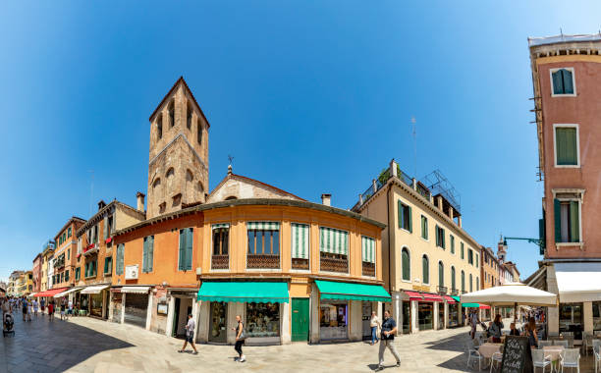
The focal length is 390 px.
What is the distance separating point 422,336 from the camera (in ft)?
73.2

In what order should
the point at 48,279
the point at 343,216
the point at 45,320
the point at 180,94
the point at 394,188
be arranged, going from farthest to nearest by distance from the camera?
the point at 48,279 → the point at 180,94 → the point at 45,320 → the point at 394,188 → the point at 343,216

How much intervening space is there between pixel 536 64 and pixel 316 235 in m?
11.8

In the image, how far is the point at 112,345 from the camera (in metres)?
15.0

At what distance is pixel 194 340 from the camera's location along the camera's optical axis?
1736 centimetres

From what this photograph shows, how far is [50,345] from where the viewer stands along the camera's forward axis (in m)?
14.5

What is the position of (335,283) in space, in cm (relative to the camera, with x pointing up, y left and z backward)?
(-464, -167, -1869)

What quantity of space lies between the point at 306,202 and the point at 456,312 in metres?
21.7

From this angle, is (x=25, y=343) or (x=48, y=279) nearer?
(x=25, y=343)

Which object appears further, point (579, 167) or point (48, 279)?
point (48, 279)

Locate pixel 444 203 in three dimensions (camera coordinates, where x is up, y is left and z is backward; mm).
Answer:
(-1529, -12800, -34688)

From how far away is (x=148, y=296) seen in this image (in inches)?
851

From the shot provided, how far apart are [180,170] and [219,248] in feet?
49.5

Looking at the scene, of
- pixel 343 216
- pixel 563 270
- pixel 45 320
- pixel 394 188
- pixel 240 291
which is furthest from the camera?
pixel 45 320

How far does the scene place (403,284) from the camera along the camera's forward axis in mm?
23453

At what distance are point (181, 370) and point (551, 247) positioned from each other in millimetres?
13645

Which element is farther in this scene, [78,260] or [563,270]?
[78,260]

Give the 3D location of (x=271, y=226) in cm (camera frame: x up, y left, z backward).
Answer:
(-184, 134, -1800)

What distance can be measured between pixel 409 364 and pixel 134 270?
17.4 metres

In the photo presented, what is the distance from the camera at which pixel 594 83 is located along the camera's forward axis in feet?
50.1

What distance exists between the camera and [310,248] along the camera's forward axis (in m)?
18.4

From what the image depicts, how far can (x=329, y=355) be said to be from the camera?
14320mm

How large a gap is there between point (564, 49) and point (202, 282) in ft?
59.6
